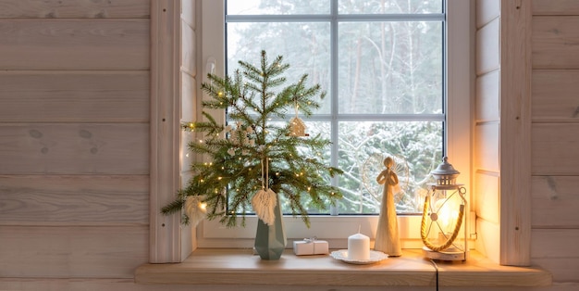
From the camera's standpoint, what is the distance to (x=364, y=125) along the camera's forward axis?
1835 millimetres

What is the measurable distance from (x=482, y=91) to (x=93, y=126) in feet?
3.81

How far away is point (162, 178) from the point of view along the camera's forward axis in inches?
63.2

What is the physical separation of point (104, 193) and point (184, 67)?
1.41ft

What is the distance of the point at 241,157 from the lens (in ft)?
5.30

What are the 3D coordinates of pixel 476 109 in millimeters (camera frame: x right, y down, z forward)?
(587, -112, 1774)

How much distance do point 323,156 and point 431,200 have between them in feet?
1.18

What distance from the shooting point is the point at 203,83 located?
1.66 meters

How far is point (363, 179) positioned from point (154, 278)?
703mm

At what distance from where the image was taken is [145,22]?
162 cm

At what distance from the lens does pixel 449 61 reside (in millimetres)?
1789

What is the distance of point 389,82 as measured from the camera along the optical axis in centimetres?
183

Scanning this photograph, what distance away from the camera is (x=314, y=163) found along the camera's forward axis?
1649 millimetres

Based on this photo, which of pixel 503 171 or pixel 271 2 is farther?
pixel 271 2

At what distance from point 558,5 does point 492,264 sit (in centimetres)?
74

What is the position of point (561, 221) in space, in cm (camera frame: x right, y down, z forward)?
(75, 21, 157)

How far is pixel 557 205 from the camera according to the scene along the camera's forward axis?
1566 mm

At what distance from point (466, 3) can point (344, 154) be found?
0.61 m

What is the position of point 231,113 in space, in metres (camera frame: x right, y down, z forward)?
(-0.17, -0.09, 1.66)
